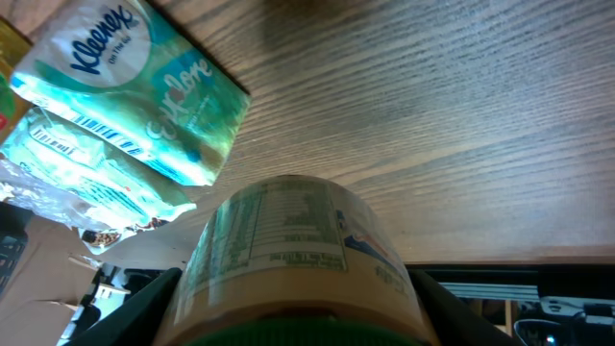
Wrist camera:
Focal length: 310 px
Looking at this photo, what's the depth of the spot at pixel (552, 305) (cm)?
28.6 cm.
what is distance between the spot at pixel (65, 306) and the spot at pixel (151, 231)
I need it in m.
0.544 m.
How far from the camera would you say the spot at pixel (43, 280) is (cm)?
70.2 cm.
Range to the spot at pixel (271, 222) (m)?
0.075 m.
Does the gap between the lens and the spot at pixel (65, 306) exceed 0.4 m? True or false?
True.
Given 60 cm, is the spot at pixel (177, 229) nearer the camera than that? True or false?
True.
